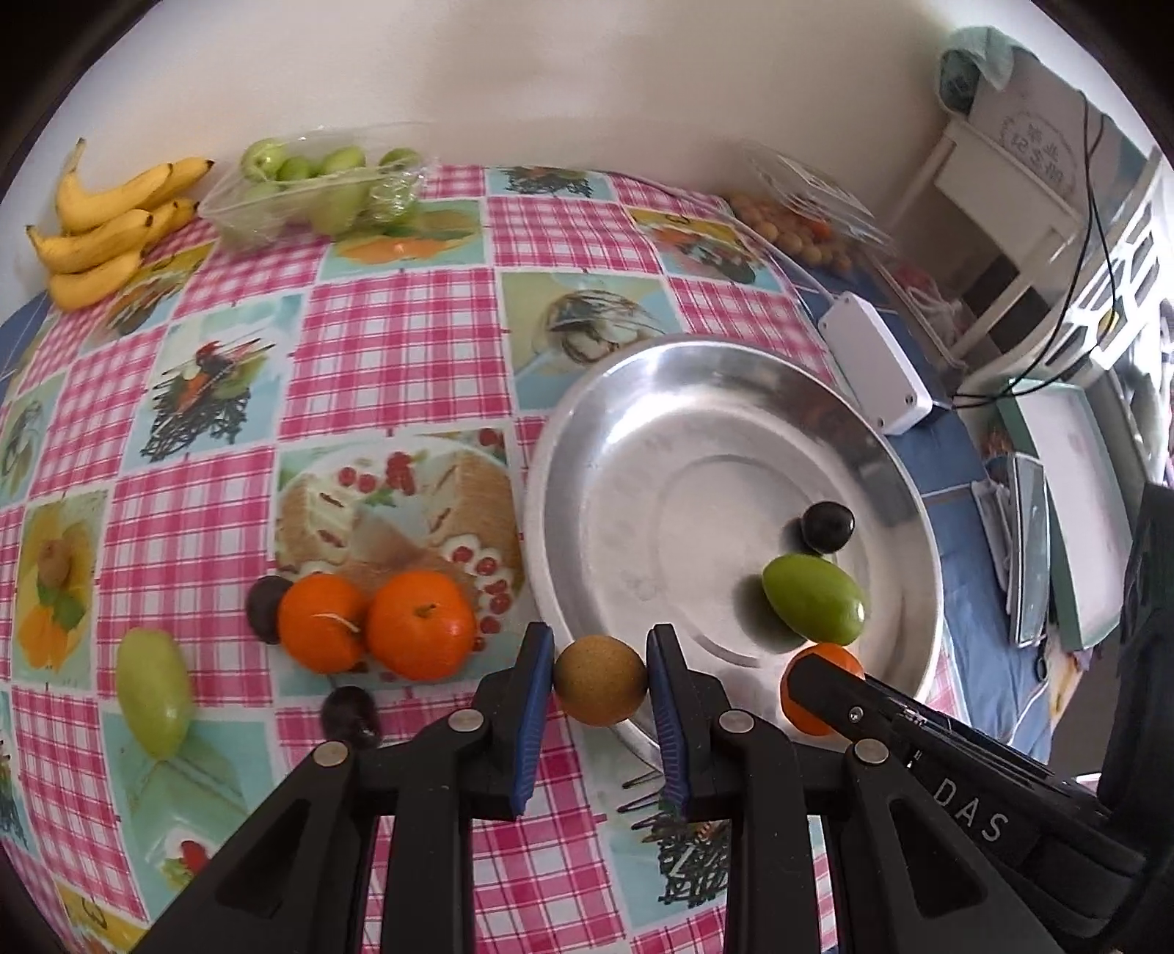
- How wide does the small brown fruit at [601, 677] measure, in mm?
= 24
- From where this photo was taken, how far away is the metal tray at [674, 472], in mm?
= 221
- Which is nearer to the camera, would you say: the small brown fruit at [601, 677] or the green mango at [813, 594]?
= small brown fruit
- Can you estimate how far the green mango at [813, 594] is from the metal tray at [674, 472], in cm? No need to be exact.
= 9
